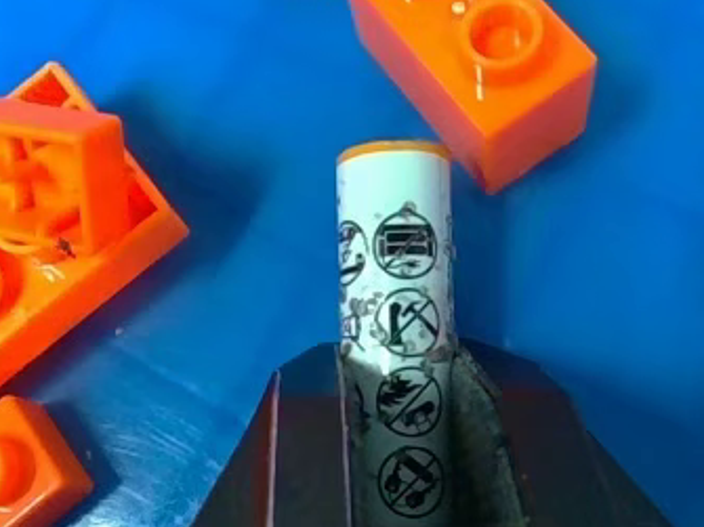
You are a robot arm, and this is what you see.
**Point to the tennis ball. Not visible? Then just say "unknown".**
unknown

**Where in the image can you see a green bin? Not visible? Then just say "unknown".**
unknown

**Compute the depth of the battery at (394, 362) in camera coordinates. Roughly is fine. Tell me briefly. Not visible? Then just say "unknown".**
9 centimetres.

**What is the true 3D distance from the surface at (684, 303) to the surface at (572, 89)? Roughly is fine. Tell me briefly.**
Straight line: 3 centimetres.

**The surface at (301, 458): more than 4 centimetres from the lens or not? Write 1 for yes and 0 for no.**
1

